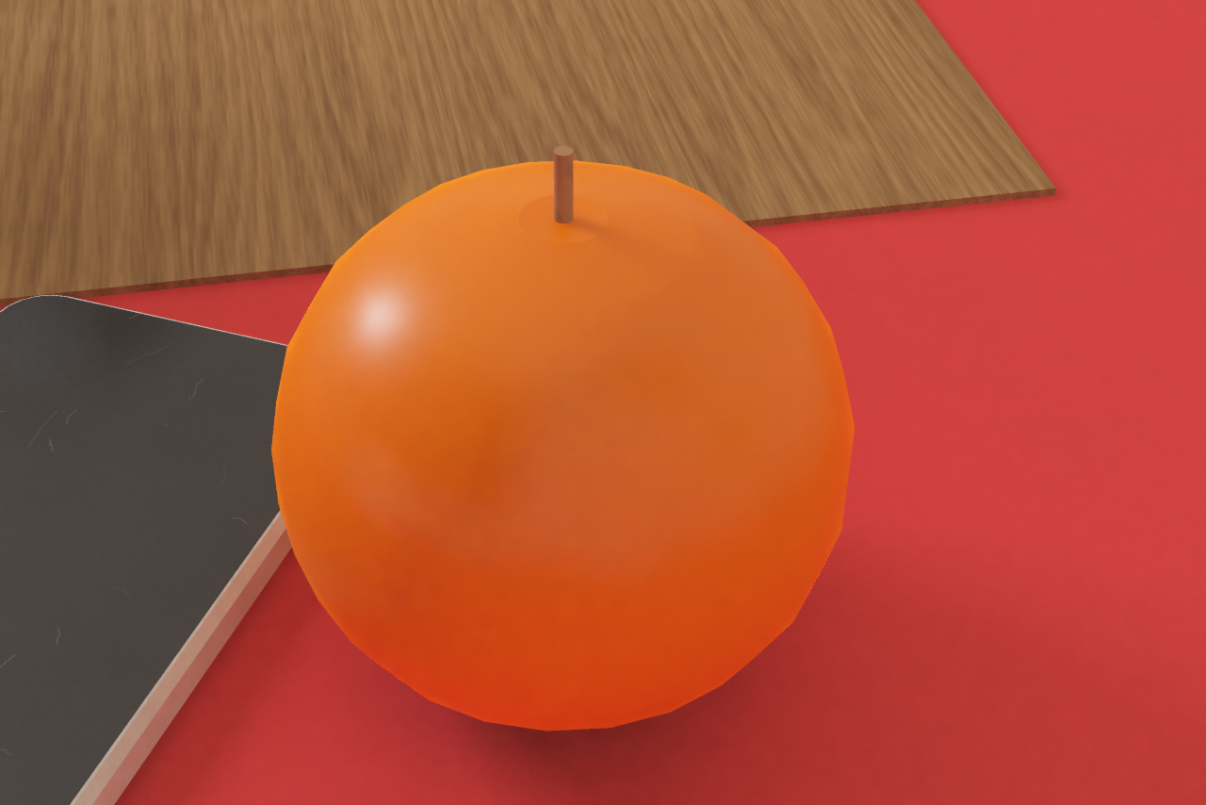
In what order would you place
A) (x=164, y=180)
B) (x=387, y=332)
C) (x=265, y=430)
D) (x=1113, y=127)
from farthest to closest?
(x=1113, y=127) → (x=164, y=180) → (x=265, y=430) → (x=387, y=332)

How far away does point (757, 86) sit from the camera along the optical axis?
1.378 ft

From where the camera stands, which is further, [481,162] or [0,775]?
[481,162]

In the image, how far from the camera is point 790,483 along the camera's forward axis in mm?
235

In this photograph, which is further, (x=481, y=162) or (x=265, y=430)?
(x=481, y=162)

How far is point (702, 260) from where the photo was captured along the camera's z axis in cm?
23.8

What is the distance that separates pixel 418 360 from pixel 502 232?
0.071 ft

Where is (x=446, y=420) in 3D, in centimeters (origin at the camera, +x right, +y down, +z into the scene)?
(-1.9, 0.2, 22.5)

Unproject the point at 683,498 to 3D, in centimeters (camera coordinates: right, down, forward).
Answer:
(1.0, 1.2, 22.6)

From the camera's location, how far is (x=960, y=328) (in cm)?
35.0

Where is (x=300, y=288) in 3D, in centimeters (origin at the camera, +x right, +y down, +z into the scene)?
(-5.9, -2.2, 35.8)

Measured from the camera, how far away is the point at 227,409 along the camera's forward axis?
315 mm

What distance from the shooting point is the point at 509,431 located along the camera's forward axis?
223 millimetres

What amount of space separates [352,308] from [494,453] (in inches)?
1.23

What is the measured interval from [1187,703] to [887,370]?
0.292 feet

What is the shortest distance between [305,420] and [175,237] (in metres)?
0.142

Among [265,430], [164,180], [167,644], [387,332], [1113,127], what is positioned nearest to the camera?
[387,332]

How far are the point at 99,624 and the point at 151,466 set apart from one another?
0.120 ft

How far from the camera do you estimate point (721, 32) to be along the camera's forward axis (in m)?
0.440

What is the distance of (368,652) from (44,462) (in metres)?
0.085

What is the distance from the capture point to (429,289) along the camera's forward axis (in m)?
0.233

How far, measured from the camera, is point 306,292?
35.7 centimetres

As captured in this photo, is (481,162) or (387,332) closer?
(387,332)
